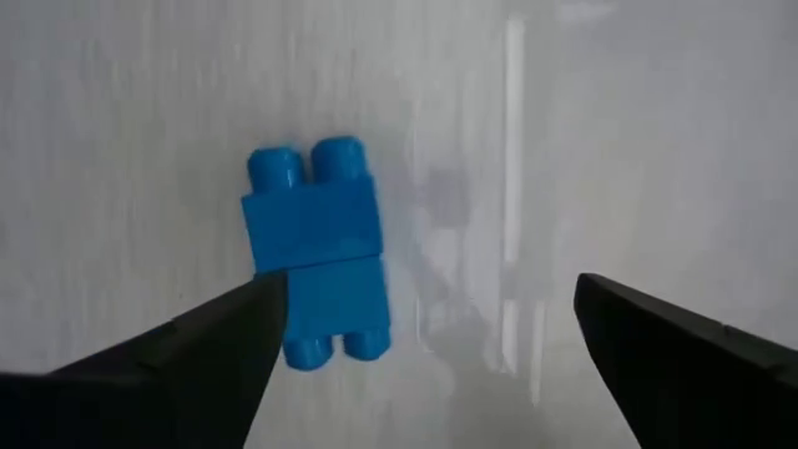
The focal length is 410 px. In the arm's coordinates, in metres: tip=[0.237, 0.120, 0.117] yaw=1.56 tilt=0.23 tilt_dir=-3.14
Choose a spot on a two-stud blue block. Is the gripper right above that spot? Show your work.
Two-stud blue block: pixel (312, 220)
Where the gripper would land: (415, 229)
Error right in the picture ≈ -0.053 m
Error up in the picture ≈ 0.009 m
Picture right, in the arm's axes = (cos(yaw), sin(yaw)) = (cos(1.56), sin(1.56)) = (0.011, 1.000)
Picture up, in the arm's axes = (-sin(yaw), cos(yaw)) = (-1.000, 0.011)
Move = error right × picture right + error up × picture up = -0.053 × (0.011, 1.000) + 0.009 × (-1.000, 0.011) = (-0.010, -0.053) m
Target = tip + move = (0.237, 0.120) + (-0.010, -0.053) = (0.227, 0.067) m
Distance to move = √((-0.010)² + (-0.053)²) = 0.054 m
Lined up (within 0.02 m)? 0.054 ≥ 0.02, so no
